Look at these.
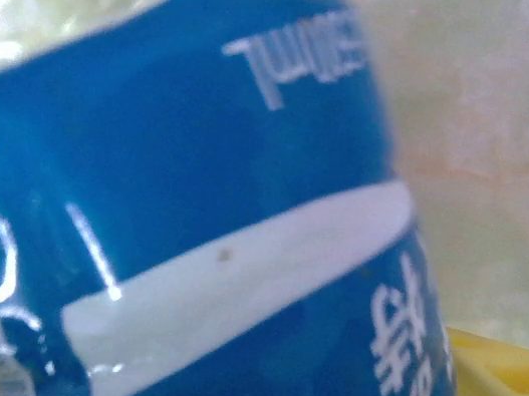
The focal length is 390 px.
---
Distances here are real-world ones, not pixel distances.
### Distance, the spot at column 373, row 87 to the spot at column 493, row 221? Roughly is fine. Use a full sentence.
The direct distance between the spot at column 373, row 87 and the spot at column 493, row 221 works out to 5cm.

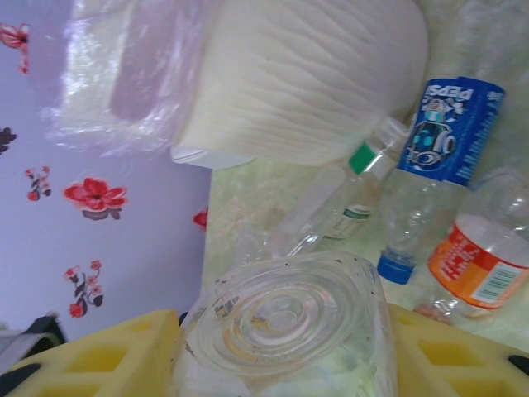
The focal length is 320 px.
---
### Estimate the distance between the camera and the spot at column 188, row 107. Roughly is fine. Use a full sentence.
The depth of the spot at column 188, row 107 is 23cm.

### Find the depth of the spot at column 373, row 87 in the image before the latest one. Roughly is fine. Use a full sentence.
Seen from the camera, the spot at column 373, row 87 in the image before the latest one lies at a depth of 9cm.

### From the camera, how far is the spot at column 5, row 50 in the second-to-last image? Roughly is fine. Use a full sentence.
Along the camera's viewing axis, the spot at column 5, row 50 in the second-to-last image is 9cm out.

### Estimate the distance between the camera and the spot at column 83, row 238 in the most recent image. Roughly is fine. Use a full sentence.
The distance between the lens and the spot at column 83, row 238 in the most recent image is 65cm.

